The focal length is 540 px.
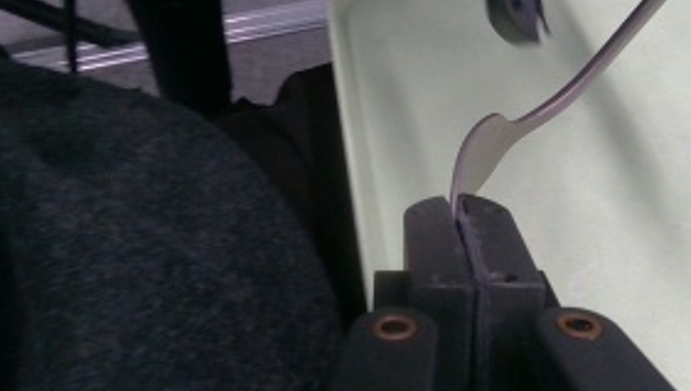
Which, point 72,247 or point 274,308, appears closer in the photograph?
point 72,247

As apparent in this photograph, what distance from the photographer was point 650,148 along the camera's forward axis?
22.4 centimetres

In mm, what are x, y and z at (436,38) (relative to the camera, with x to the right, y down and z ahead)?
(49, -83, 281)

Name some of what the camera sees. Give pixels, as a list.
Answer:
- spoon (574, 89)

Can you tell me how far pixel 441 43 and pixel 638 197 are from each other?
12.7cm

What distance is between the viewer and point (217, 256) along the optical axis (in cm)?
23.6

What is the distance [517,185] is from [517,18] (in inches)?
4.04

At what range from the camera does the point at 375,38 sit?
0.945ft

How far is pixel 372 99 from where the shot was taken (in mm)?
266

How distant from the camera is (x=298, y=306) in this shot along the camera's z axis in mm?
238

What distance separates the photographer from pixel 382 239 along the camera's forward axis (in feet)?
0.730

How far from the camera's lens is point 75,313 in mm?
183

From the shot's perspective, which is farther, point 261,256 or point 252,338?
point 261,256

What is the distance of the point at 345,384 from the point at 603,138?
21.1 centimetres

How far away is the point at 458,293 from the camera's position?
0.079 meters

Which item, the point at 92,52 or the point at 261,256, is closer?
the point at 261,256

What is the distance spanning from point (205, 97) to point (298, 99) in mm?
138

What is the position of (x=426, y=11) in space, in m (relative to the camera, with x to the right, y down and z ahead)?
(0.045, -0.101, 0.293)
